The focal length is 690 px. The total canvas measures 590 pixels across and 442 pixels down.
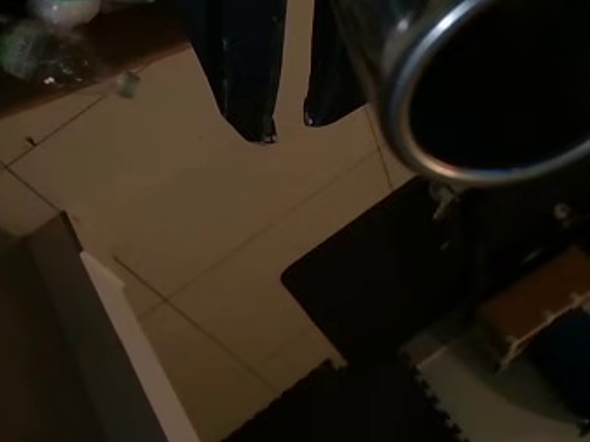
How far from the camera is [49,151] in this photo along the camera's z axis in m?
0.87

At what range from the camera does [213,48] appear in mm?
80

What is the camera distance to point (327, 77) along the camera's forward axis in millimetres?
79

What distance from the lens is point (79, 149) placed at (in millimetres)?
888

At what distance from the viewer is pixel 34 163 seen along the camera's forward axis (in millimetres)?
868

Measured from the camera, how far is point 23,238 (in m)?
0.93

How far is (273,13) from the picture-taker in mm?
77

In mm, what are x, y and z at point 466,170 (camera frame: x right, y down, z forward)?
(16, -5, 67)

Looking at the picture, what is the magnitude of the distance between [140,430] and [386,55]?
90.9 centimetres

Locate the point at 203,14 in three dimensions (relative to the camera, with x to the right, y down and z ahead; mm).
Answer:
(-10, -23, 77)

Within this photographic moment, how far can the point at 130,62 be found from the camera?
2.155 ft

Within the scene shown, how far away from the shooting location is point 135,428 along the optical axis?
2.935 ft

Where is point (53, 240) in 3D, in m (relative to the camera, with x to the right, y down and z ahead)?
(-0.339, 0.027, 0.942)
